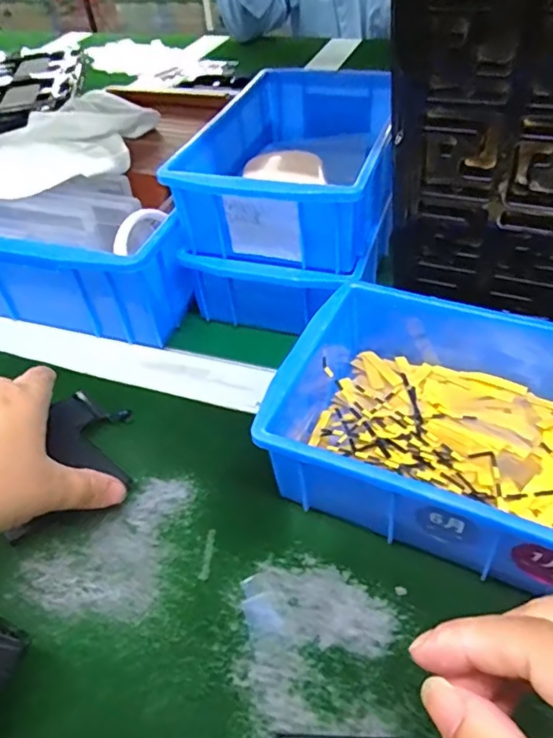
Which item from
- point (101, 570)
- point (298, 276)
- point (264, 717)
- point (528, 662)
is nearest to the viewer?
point (528, 662)

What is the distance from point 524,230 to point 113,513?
278 mm

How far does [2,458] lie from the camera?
242 millimetres

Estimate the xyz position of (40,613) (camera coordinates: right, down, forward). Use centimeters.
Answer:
(-11.8, 12.3, 28.5)

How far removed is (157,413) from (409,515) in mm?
184

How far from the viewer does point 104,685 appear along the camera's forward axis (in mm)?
256

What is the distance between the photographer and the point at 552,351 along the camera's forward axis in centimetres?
31.5

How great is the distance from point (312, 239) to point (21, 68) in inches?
30.09

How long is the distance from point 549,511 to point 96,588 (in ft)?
0.76

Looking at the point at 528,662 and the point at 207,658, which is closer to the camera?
the point at 528,662

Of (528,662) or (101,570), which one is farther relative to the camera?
(101,570)

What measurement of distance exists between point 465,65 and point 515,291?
14.2cm

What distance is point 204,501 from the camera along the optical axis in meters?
0.32

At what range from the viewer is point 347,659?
0.846 feet

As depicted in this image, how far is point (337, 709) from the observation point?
24.4cm

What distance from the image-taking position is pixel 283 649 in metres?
0.26

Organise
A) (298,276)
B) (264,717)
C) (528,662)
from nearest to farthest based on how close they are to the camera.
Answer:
(528,662)
(264,717)
(298,276)

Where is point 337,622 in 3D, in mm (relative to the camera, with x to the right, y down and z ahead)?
(29, 120, 270)

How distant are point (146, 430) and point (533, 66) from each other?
0.28 m

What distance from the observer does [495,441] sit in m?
0.30

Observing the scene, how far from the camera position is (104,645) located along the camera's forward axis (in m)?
0.27

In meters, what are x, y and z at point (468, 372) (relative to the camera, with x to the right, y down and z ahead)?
(0.118, 0.002, 0.350)

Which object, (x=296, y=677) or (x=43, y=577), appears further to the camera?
(x=43, y=577)
